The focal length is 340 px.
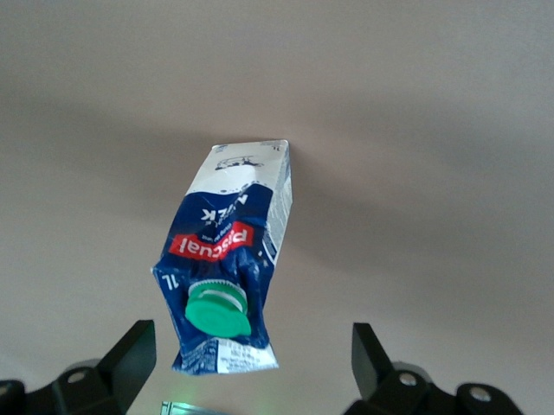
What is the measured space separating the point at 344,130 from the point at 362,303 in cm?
22.3

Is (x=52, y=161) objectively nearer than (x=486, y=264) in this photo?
Yes

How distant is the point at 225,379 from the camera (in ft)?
1.704

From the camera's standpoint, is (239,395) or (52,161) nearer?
(52,161)

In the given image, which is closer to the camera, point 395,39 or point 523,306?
point 395,39

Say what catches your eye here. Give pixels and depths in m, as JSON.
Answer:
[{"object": "milk", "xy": [229, 277], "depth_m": 0.168}]

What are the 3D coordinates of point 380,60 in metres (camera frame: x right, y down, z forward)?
(0.085, -0.125, 0.280)

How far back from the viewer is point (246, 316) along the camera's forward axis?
16.3 centimetres

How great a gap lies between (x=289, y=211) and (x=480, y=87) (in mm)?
207

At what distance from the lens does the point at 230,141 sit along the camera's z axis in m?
0.325

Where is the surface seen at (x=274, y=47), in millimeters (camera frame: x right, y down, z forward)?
(-4, -136, 281)

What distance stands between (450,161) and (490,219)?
0.085 meters

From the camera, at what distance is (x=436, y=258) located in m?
0.378

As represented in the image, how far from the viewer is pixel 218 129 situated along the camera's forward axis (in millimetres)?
319

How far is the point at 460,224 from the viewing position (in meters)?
0.353

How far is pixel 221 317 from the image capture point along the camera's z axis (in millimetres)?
164

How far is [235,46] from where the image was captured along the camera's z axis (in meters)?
0.282
